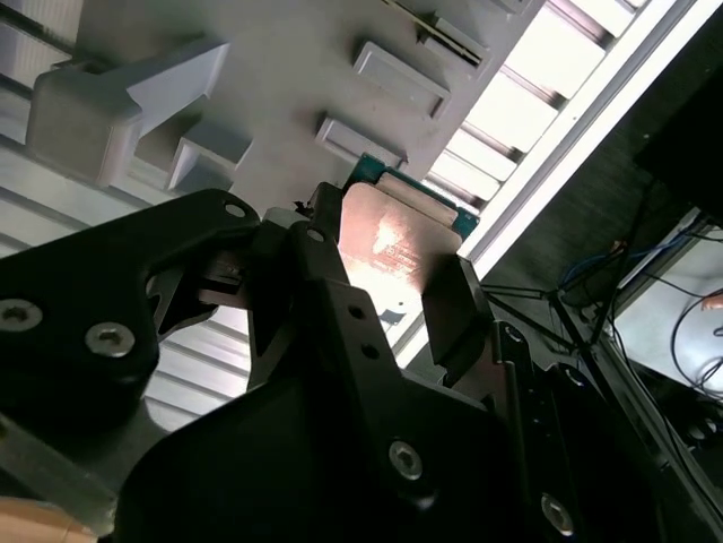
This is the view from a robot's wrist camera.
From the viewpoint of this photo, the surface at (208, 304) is 0.106 metres away.
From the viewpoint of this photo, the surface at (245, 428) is 0.064 metres away.
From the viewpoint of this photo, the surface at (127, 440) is 0.062 metres away.
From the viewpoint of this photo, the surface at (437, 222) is 0.145 metres away.
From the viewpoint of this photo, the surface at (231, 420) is 0.064 metres away.
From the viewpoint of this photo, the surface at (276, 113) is 0.274 metres away.
